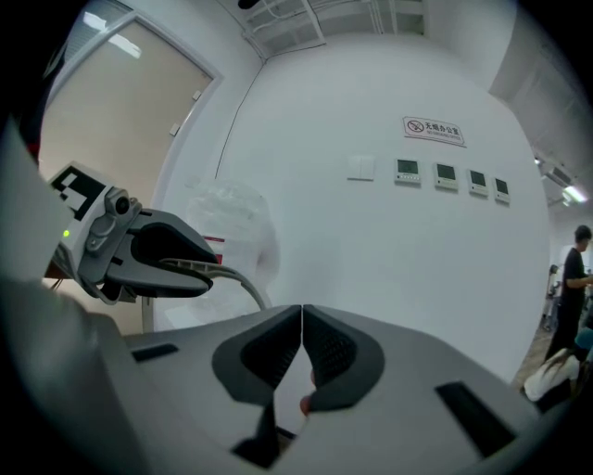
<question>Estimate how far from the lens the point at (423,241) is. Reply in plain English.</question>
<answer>The camera is 31.3 centimeters from the point at (423,241).</answer>
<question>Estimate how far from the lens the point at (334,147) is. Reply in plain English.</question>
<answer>The camera is 45.3 centimeters from the point at (334,147).</answer>
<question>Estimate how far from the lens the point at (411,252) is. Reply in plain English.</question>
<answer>The camera is 32.5 centimeters from the point at (411,252).</answer>
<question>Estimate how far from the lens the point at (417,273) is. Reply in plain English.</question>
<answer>The camera is 31.1 centimeters from the point at (417,273).</answer>
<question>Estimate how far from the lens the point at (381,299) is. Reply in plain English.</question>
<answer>The camera is 34.4 centimeters from the point at (381,299).</answer>
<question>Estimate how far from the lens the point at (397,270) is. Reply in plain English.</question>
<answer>The camera is 33.7 centimeters from the point at (397,270).</answer>
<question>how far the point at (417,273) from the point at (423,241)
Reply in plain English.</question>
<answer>It comes to 9.0 centimeters.</answer>
